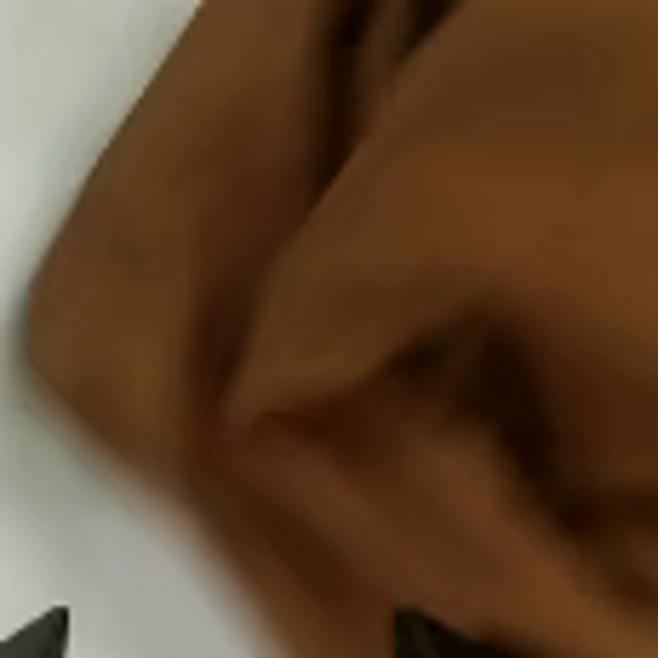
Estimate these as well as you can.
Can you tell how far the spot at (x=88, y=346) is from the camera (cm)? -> 30.8
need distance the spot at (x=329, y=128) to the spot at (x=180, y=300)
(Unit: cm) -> 5.4
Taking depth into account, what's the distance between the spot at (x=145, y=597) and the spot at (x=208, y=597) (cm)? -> 1.6
